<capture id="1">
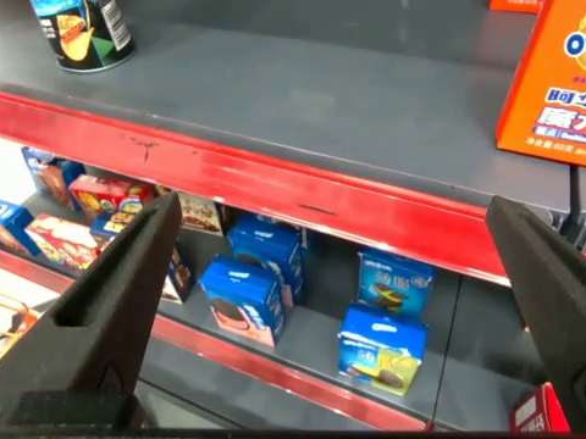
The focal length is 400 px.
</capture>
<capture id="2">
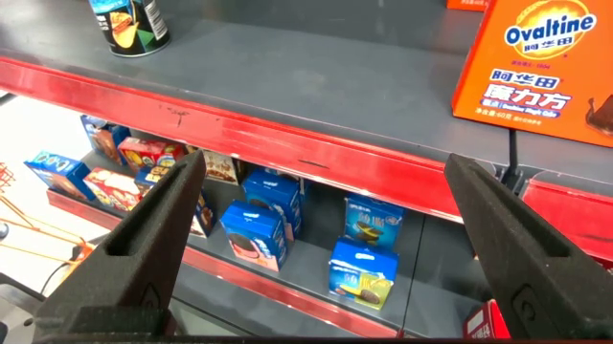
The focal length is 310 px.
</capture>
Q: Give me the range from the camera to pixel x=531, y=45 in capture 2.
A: Roughly 193 millimeters
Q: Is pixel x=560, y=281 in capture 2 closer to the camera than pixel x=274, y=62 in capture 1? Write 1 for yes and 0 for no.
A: 1
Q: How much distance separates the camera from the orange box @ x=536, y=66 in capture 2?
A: Roughly 199 millimeters
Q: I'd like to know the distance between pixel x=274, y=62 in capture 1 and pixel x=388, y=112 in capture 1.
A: Roughly 115 millimeters
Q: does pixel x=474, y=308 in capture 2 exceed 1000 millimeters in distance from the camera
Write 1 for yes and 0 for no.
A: 0
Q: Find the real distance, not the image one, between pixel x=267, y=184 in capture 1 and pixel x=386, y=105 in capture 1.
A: Roughly 101 millimeters
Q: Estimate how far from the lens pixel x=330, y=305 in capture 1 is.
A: Roughly 638 millimeters
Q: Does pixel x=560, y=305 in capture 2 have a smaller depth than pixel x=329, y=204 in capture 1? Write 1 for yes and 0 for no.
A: 1
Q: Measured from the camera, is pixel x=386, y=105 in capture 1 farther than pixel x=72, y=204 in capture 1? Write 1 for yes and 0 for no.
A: 0
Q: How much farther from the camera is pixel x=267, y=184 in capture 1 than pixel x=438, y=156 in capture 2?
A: 41 millimeters
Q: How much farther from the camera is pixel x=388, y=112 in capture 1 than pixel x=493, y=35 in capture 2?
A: 77 millimeters
